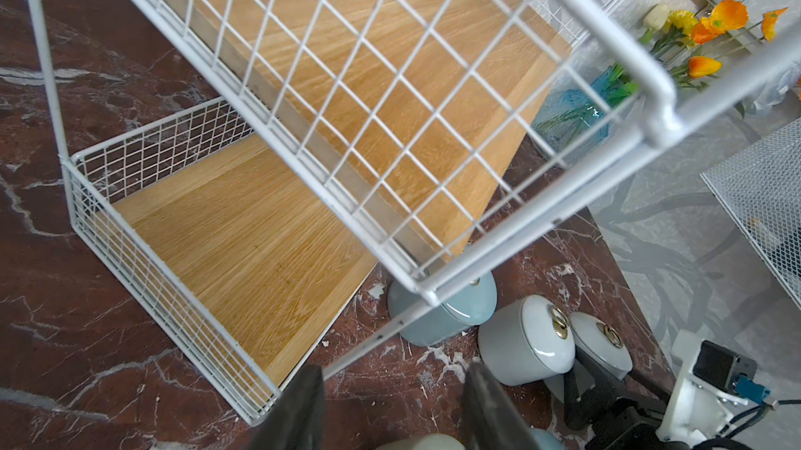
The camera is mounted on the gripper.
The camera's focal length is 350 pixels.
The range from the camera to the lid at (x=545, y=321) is 0.365m.
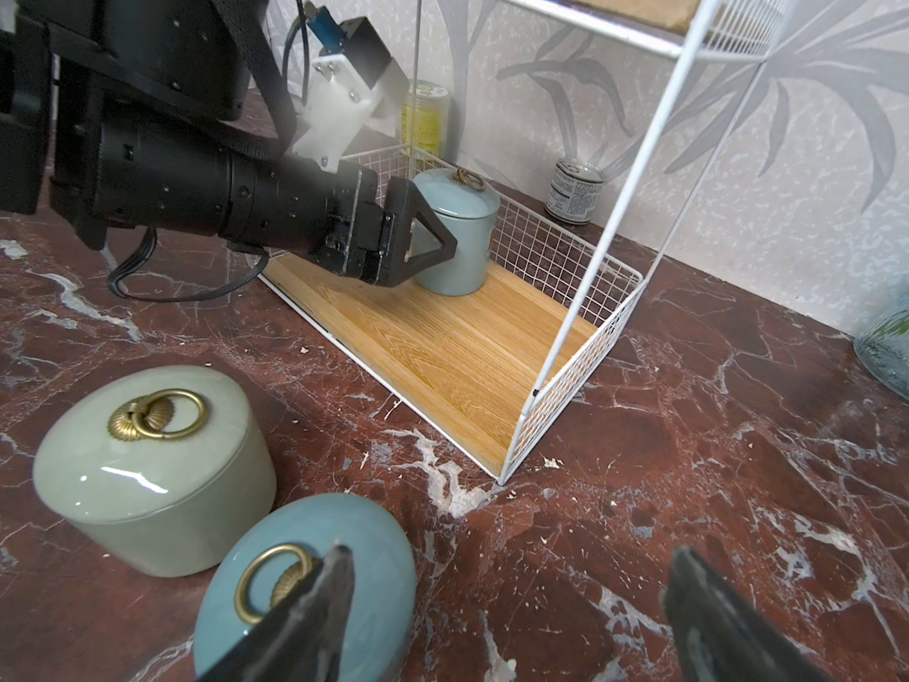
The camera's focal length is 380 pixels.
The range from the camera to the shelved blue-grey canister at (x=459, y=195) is 0.335m.
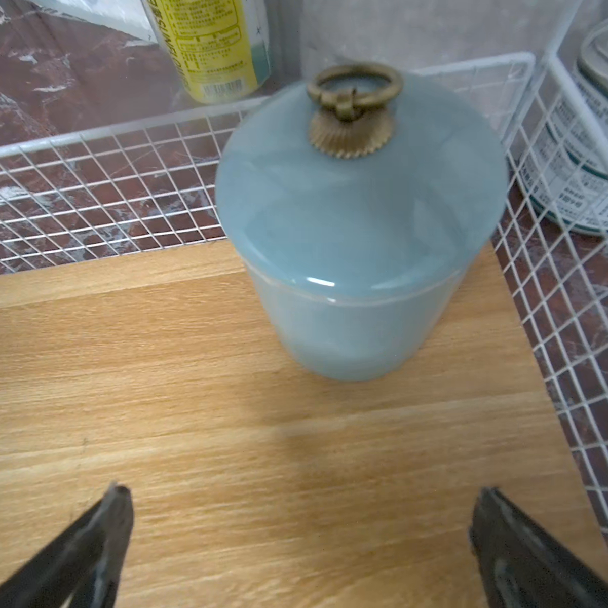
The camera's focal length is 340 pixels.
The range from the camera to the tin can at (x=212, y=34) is 0.222m.
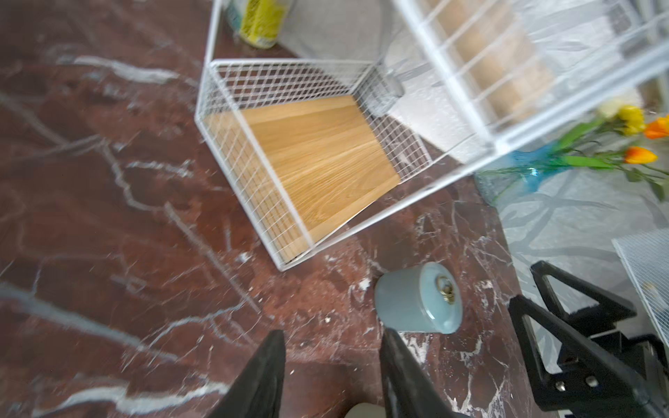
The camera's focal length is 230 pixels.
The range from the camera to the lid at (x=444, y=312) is 0.280m.
